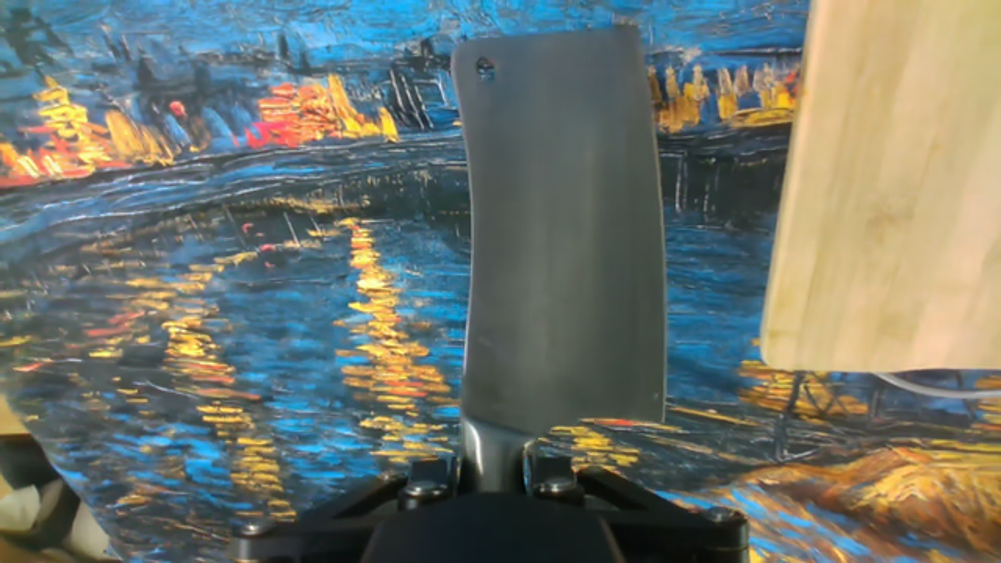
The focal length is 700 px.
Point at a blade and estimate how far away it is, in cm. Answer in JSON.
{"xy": [543, 96], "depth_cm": 32.6}
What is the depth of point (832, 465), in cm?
48.5
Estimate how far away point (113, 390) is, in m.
0.525
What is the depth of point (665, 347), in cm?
43.1
